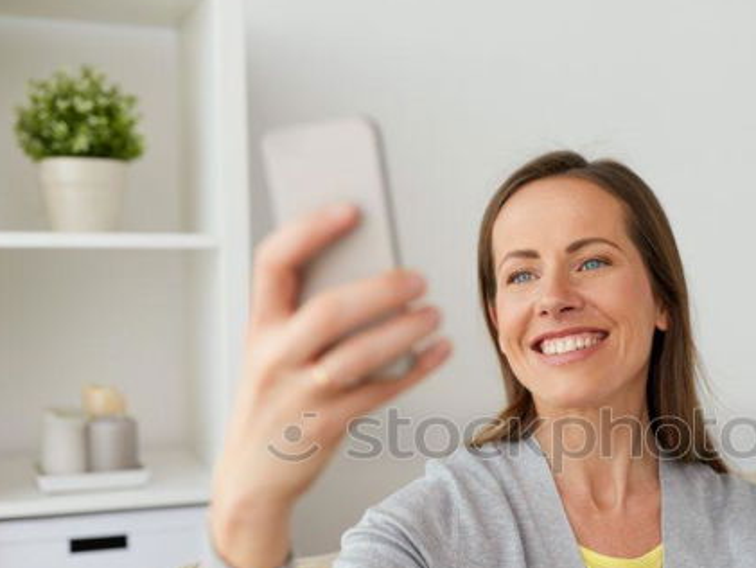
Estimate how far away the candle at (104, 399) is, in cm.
213.3
